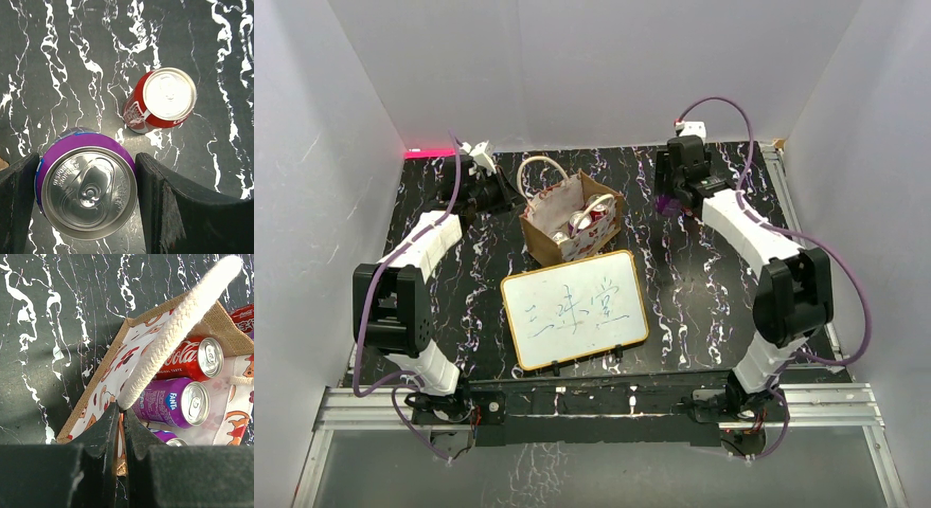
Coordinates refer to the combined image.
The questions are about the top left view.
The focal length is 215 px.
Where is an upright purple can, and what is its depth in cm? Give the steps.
Location: (84, 198)
Opposite edges: (68, 235), (105, 135)
Apparent size = √((105 − 68)² + (235 − 135)²) = 107 px
Physical size ≈ 6.1 cm
Distance = focal length × physical size / apparent size = 215 × 6.1 / 107 = 12.3 cm
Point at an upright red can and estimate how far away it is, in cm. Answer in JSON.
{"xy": [163, 100], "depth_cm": 21.2}
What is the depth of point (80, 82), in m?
0.33
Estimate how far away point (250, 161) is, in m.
0.33
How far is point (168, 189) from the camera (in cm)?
8.4
